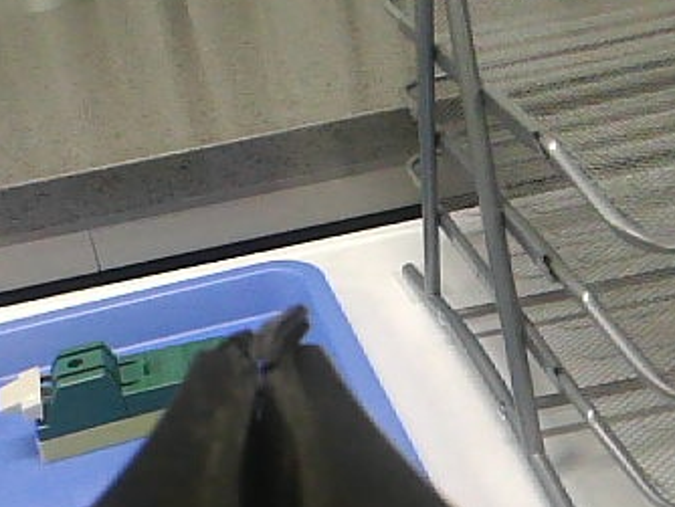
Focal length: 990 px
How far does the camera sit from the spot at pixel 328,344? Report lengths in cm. The camera is 59.6 cm from the spot at pixel 328,344.
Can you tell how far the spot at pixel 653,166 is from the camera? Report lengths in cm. Maybe 45.4 cm.
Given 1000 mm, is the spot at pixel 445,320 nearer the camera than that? yes
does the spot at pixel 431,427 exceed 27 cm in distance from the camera yes
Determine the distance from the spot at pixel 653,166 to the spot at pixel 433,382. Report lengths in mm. Estimated: 198 mm.
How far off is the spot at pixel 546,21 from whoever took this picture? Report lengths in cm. 64.9 cm from the camera.
